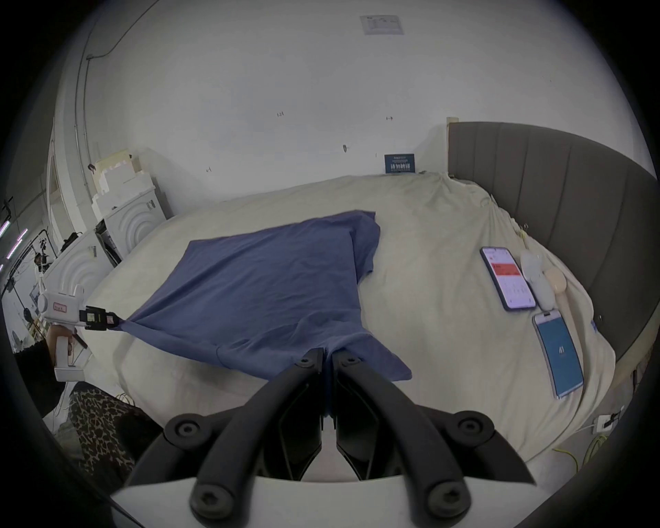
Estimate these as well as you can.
the spot at pixel (449, 246) camera distance (centimeters)	37.1
the spot at pixel (385, 125) vs the spot at pixel (293, 183) closest	spot at pixel (385, 125)
the spot at pixel (177, 243) z-depth (centimeters)	69.9
greater camera distance (the spot at pixel (337, 144), the spot at pixel (278, 222))	spot at pixel (337, 144)
viewer distance to the spot at pixel (313, 179) (centimeters)	112.7
Euclidean the spot at pixel (385, 125)–the spot at pixel (449, 246) (centimeters)	88.4
